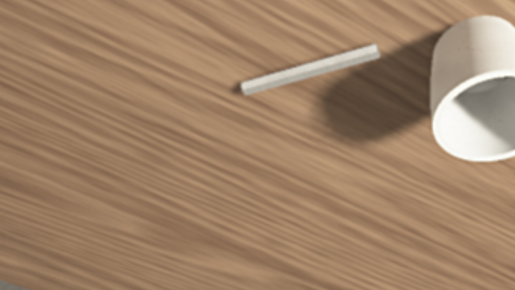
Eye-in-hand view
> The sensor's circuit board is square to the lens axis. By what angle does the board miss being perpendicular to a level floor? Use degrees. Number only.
46
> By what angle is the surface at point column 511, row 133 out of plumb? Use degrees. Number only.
4
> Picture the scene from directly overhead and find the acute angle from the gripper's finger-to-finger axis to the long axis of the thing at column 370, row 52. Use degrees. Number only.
23
